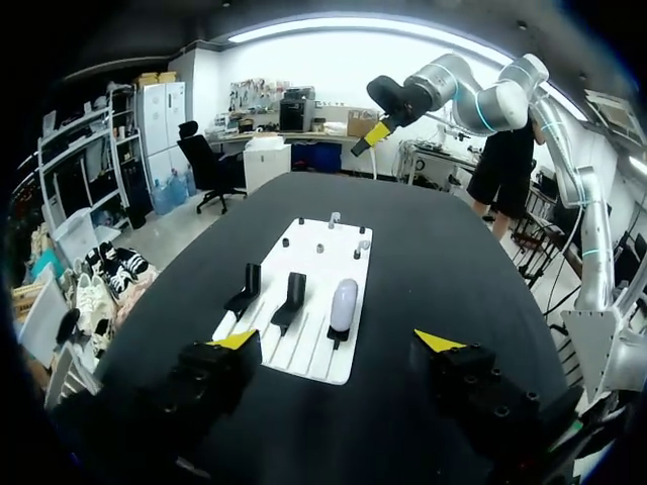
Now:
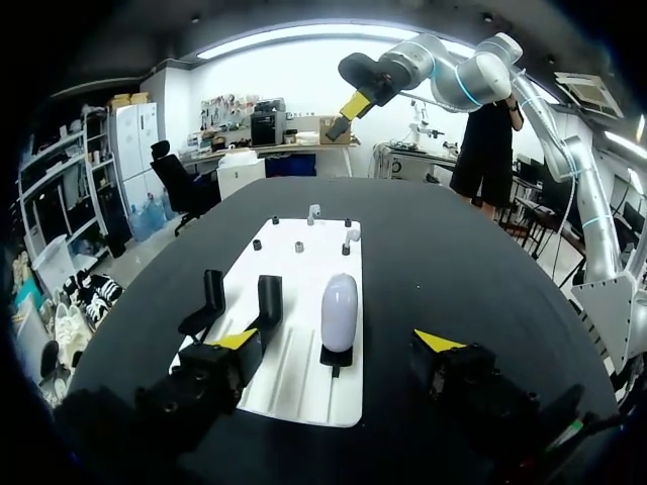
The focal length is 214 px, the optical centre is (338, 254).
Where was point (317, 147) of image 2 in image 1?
[344, 138]
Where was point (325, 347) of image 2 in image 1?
[331, 327]
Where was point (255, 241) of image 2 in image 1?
[284, 239]
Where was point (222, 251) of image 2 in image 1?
[255, 244]
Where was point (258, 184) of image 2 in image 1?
[285, 179]
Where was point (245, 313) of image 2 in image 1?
[274, 299]
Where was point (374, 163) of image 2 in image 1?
[399, 158]
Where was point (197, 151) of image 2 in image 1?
[224, 131]
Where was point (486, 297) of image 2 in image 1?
[465, 308]
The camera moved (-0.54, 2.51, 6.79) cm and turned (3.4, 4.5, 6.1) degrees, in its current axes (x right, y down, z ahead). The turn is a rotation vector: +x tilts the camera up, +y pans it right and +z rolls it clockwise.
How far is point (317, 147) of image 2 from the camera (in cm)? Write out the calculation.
In image 1: (344, 138)
Lens distortion: too large to triangulate
Estimated depth ~ 218.9 cm
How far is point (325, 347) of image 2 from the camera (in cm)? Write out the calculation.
In image 1: (331, 327)
Lens distortion: small
With the camera's turn undone = (331, 327) rotated by (-3.4, -4.5, -6.1) degrees = (322, 343)
Disparity in y = 343 - 347 = -4 px, too small to triangulate
Estimated depth ~ 13.2 cm
